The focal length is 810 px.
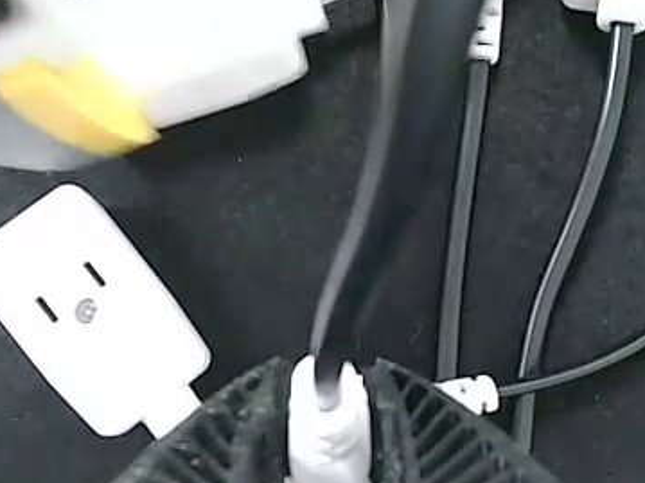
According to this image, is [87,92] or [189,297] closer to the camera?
[87,92]

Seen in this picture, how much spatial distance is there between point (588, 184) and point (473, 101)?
33mm

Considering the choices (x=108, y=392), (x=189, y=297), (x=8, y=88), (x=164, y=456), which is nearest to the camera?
(x=164, y=456)

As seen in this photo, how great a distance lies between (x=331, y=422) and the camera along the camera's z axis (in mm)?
120

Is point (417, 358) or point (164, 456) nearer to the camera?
point (164, 456)

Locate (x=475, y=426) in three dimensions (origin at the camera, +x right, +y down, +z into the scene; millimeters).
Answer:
(21, 25, 110)

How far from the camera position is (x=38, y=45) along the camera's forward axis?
138 millimetres

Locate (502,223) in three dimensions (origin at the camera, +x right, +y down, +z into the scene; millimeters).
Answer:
(42, -4, 187)

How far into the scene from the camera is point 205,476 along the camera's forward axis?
0.332 feet

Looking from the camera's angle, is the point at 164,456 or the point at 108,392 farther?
the point at 108,392

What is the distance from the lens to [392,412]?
118mm

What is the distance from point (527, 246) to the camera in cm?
18.6

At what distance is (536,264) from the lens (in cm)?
18.5

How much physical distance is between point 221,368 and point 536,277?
0.246 feet

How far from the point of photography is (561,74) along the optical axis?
0.632 feet

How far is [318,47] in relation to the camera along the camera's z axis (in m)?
0.199

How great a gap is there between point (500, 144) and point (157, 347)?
9.1 centimetres

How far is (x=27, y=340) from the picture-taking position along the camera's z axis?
171 millimetres

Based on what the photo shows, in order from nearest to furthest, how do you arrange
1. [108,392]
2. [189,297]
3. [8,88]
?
[8,88]
[108,392]
[189,297]

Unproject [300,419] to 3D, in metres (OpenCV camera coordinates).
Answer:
(-0.003, 0.026, 0.120)

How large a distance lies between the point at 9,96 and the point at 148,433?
81 mm

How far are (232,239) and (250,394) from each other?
7.6 centimetres

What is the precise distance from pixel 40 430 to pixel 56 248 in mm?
44
